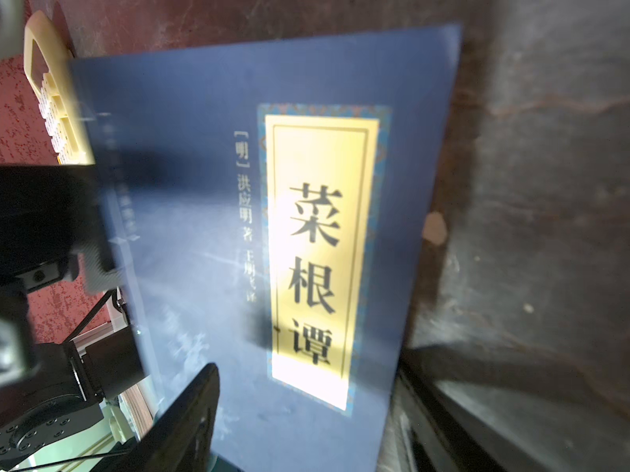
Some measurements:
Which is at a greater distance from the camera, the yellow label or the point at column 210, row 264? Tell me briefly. The point at column 210, row 264, by depth.
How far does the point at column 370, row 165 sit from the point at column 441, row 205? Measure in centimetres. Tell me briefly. The distance is about 2.4 centimeters.
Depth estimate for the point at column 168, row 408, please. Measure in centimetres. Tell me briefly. Around 7.0 centimeters.
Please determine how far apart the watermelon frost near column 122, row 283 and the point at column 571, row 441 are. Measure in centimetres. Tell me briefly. I can't see the watermelon frost here.
